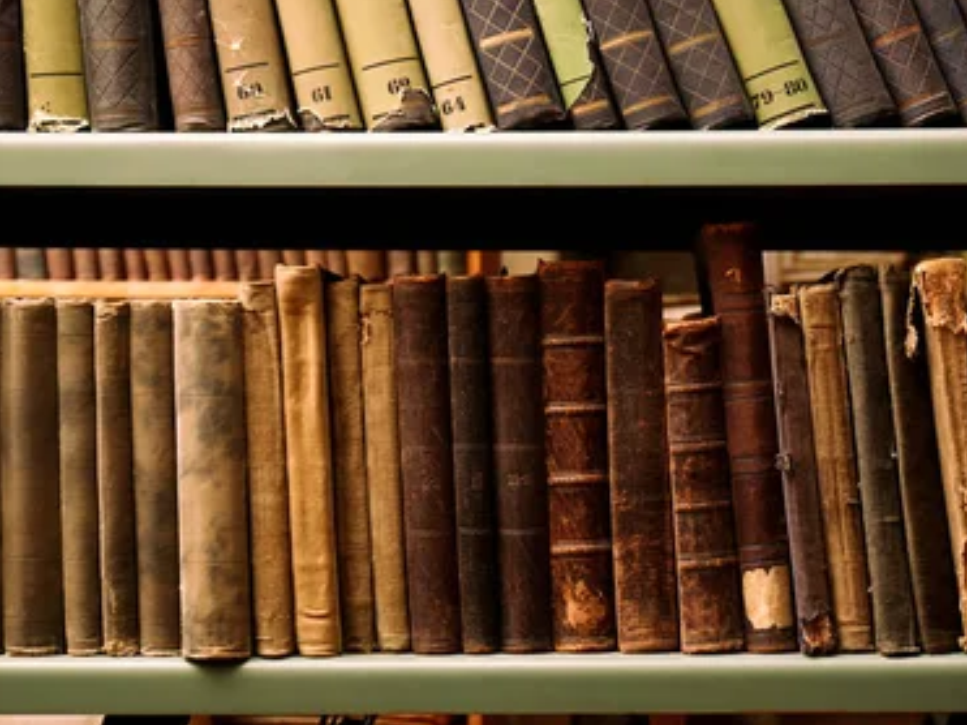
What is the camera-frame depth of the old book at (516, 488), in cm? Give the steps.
Opposite edges: (511, 275), (528, 654)
Physical size parallel to the image plane ≈ 29.3 cm
Size in pixels = √((528 − 511)² + (654 − 275)²) = 379 px
Focal length ≈ 1200 px
Distance = focal length × physical size ÷ size in pixels = 1200 × 29.3 ÷ 379 = 92.8 cm
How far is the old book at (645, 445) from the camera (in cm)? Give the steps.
Opposite edges: (631, 280), (649, 653)
Physical size parallel to the image plane ≈ 28.8 cm
Size in pixels = √((649 − 631)² + (653 − 280)²) = 373 px
Distance = focal length × physical size ÷ size in pixels = 1200 × 28.8 ÷ 373 = 92.7 cm
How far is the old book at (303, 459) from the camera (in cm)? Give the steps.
Opposite edges: (298, 265), (320, 656)
Physical size parallel to the image plane ≈ 29.8 cm
Size in pixels = √((320 − 298)² + (656 − 265)²) = 392 px
Distance = focal length × physical size ÷ size in pixels = 1200 × 29.8 ÷ 392 = 91.2 cm
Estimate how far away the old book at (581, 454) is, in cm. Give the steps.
Opposite edges: (572, 260), (584, 651)
Physical size parallel to the image plane ≈ 30.3 cm
Size in pixels = √((584 − 572)² + (651 − 260)²) = 391 px
Distance = focal length × physical size ÷ size in pixels = 1200 × 30.3 ÷ 391 = 93.0 cm
